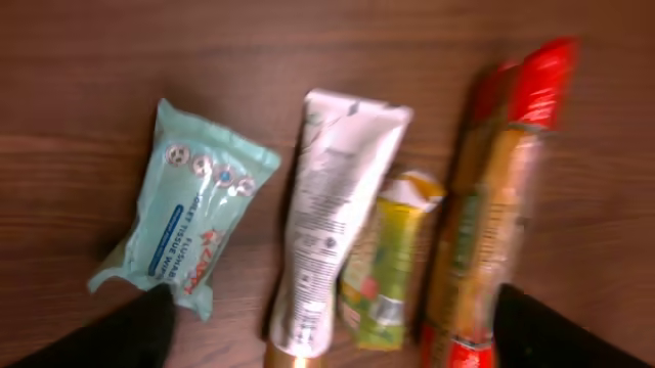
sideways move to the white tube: Right 0.020 meters.
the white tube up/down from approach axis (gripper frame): Up 0.004 meters.
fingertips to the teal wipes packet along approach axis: 0.124 meters.
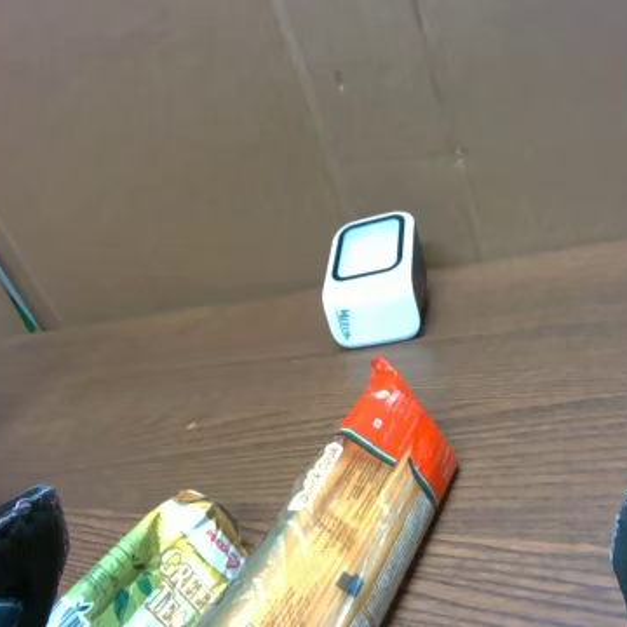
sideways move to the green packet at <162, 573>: Left 0.099 meters.
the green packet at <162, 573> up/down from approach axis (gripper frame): Down 0.193 meters.
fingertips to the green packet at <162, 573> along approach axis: 0.152 meters.
